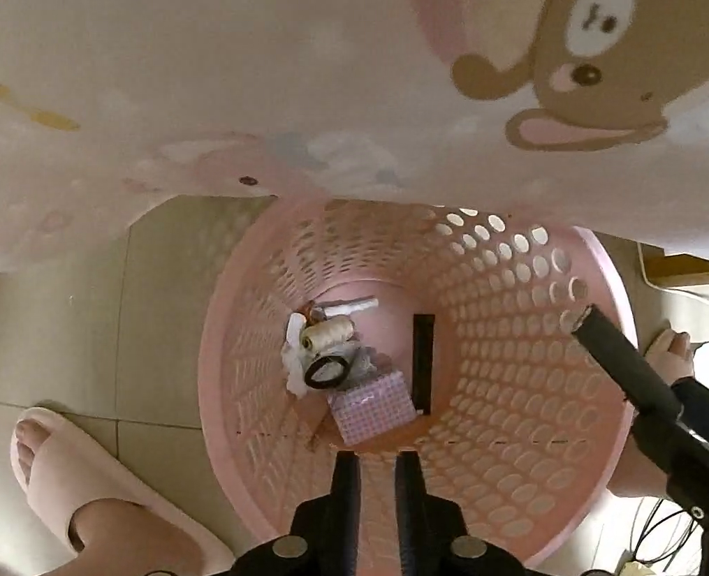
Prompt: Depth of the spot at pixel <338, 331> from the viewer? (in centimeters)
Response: 38.9 centimeters

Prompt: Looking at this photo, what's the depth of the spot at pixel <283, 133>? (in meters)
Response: 0.094 meters

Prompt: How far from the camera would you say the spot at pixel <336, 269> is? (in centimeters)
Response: 37.3 centimeters

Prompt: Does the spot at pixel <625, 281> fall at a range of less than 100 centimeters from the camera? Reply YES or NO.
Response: YES

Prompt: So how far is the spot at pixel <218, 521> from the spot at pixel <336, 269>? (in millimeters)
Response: 276 millimeters

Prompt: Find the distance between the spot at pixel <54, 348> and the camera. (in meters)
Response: 0.358 meters

